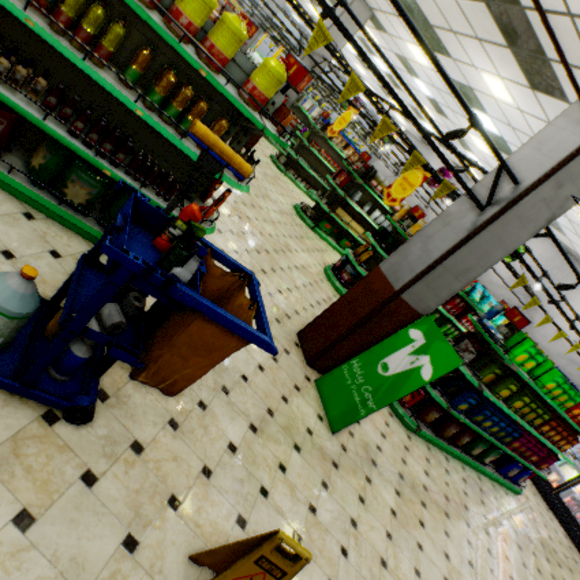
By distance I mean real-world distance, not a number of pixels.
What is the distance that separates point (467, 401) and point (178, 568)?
588cm

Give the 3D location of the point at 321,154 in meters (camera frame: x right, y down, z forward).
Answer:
(1.06, -4.83, 15.77)

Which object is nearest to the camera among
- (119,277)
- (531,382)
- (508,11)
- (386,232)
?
(119,277)

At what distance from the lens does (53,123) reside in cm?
352

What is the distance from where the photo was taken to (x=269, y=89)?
3831 millimetres

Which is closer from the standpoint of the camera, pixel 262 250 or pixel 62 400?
pixel 62 400

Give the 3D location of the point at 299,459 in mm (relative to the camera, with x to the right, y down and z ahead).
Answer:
(80, 1691, 4376)

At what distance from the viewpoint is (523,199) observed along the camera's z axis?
5090 mm

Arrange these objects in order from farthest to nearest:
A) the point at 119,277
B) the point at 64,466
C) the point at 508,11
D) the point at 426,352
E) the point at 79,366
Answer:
the point at 508,11 → the point at 426,352 → the point at 79,366 → the point at 64,466 → the point at 119,277

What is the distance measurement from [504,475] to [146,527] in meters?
8.68

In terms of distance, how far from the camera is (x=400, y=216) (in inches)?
392

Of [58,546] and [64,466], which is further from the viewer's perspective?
[64,466]

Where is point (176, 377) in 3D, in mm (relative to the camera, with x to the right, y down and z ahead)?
(-746, 570, 2796)

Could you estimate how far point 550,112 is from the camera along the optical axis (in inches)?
307

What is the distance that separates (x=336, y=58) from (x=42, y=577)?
5.97 m

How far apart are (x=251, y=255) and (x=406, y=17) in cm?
427

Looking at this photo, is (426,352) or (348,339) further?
(348,339)

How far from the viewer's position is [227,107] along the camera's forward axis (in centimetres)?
423

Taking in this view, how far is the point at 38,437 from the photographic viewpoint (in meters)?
2.45

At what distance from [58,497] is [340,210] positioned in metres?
11.2

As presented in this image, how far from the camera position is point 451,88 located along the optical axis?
4320 mm

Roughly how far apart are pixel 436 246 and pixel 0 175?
4.71m

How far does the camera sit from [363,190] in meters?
13.0
